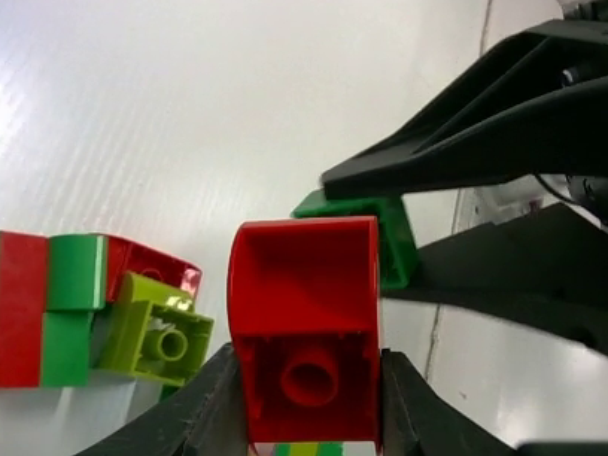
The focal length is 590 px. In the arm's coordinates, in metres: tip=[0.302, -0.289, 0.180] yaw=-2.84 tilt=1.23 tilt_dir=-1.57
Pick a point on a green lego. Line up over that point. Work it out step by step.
Green lego: at (157, 342)
Spot straight below the gripper: (317, 362)
Offset right in the picture ≈ 0.005 m (measured in the arm's xy plane; from this camera angle, the point appears left of the landing spot)
Offset up in the picture ≈ 0.020 m
Picture right, in the arm's axes = (cos(yaw), sin(yaw)) = (cos(-2.84), sin(-2.84)) = (-0.955, -0.297)
Picture up, in the arm's axes = (-sin(yaw), cos(yaw)) = (0.297, -0.955)
Move = offset right × picture right + offset up × picture up = 0.005 × (-0.955, -0.297) + 0.020 × (0.297, -0.955) = (0.001, -0.021) m
Goal = tip + move = (0.302, -0.289) + (0.001, -0.021) = (0.303, -0.310) m
Distance to move = √(0.001² + (-0.021)²) = 0.021 m
Lined up already (within 0.02 m)? 0.021 ≥ 0.02, so no
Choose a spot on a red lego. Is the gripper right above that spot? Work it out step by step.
Red lego: at (303, 274)
Spot straight below the gripper: (317, 362)
Offset right in the picture ≈ -0.016 m
Offset up in the picture ≈ 0.017 m
Picture right, in the arm's axes = (cos(yaw), sin(yaw)) = (cos(-2.84), sin(-2.84)) = (-0.955, -0.297)
Picture up, in the arm's axes = (-sin(yaw), cos(yaw)) = (0.297, -0.955)
Move = offset right × picture right + offset up × picture up = -0.016 × (-0.955, -0.297) + 0.017 × (0.297, -0.955) = (0.020, -0.011) m
Goal = tip + move = (0.302, -0.289) + (0.020, -0.011) = (0.322, -0.300) m
Distance to move = √(0.020² + (-0.011)²) = 0.023 m
Lined up (within 0.02 m)? 0.023 ≥ 0.02, so no
